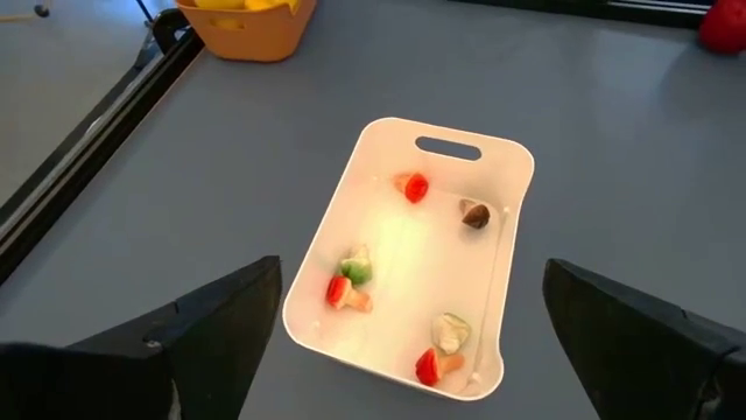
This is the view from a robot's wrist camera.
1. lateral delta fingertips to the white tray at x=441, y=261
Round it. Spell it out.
Five centimetres right
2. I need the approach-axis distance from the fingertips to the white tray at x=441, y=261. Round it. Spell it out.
Twenty centimetres
